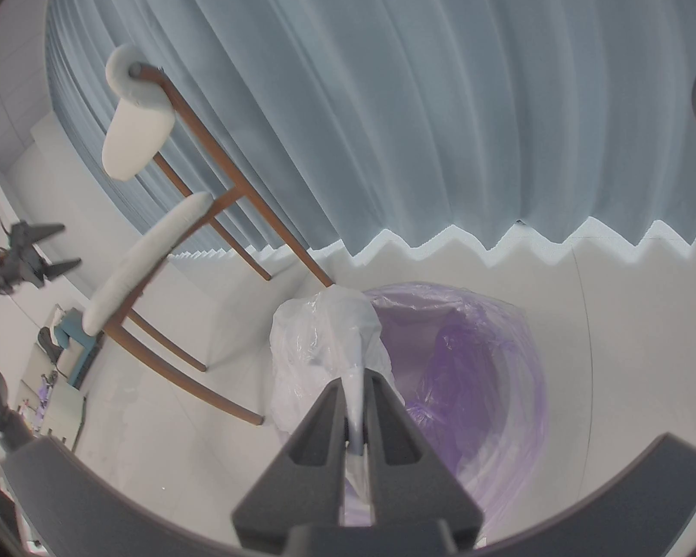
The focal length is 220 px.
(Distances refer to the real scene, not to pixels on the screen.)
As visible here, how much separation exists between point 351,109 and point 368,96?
0.072 meters

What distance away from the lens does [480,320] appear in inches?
6.84

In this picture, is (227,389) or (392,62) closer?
(392,62)

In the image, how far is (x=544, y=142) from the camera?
0.889 ft

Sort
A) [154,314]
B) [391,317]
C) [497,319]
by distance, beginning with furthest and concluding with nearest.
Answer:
[154,314]
[391,317]
[497,319]

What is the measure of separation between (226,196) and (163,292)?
166.8cm

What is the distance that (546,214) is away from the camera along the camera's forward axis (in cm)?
37.1

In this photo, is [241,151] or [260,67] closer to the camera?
[260,67]

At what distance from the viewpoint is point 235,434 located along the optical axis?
476mm

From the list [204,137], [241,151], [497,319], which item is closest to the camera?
[497,319]

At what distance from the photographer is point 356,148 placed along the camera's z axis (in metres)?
0.518

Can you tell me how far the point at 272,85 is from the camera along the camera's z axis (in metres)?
0.373

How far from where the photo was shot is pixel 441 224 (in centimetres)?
56.5

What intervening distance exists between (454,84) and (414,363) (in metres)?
0.437

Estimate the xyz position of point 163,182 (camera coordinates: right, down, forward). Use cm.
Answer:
(-104.4, -51.9, 96.8)

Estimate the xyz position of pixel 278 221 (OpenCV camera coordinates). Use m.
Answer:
(-0.168, -0.135, 0.510)

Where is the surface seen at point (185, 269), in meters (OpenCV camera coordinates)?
(-1.330, -0.060, 1.587)

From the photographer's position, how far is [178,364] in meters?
0.787

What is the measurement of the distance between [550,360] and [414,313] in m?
0.307

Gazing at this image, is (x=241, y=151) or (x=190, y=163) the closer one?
(x=241, y=151)

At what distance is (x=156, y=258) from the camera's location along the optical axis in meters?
0.291

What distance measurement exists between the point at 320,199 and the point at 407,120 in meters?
0.287

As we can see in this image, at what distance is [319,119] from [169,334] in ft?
4.139
